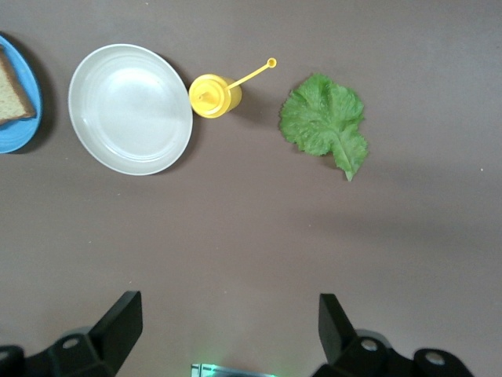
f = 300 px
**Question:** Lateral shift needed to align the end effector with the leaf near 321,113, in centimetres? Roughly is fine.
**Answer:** right: 12 centimetres

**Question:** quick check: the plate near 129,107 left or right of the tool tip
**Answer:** left

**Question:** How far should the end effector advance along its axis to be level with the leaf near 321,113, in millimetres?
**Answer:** 307 millimetres

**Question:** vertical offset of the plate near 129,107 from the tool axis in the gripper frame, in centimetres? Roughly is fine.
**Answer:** up: 15 centimetres

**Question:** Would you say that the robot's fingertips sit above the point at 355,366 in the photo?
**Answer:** yes

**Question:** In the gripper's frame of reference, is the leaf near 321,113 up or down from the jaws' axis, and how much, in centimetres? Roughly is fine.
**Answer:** up: 14 centimetres

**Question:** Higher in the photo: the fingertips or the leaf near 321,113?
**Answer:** the leaf near 321,113

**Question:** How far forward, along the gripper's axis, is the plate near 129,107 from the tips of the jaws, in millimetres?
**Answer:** 343 millimetres

